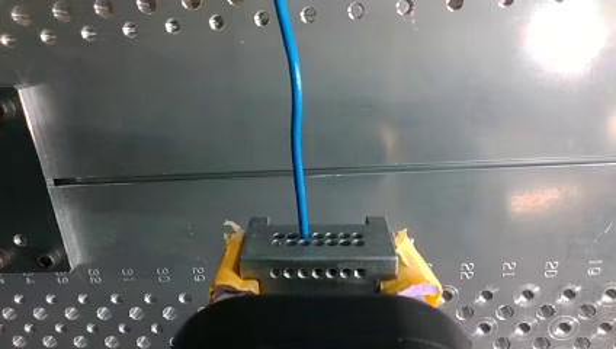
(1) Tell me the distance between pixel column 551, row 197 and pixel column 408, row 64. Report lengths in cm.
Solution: 9.0 centimeters
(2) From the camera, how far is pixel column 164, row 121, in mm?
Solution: 209 millimeters
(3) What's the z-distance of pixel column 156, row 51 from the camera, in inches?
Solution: 7.8 inches
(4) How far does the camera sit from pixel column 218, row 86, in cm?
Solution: 20.0 centimeters
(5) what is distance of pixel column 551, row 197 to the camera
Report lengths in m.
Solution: 0.203 meters
